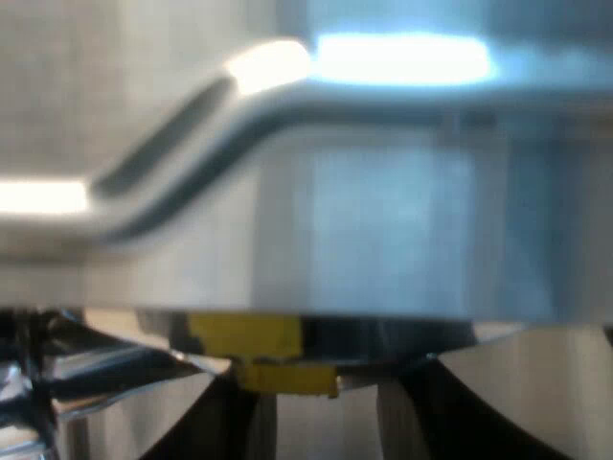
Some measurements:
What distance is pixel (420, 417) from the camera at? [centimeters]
I'd say 7.9 cm.
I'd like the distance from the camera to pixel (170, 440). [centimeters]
7.5 cm.
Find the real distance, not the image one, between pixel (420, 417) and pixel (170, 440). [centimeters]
Somewhere around 3.3 cm.
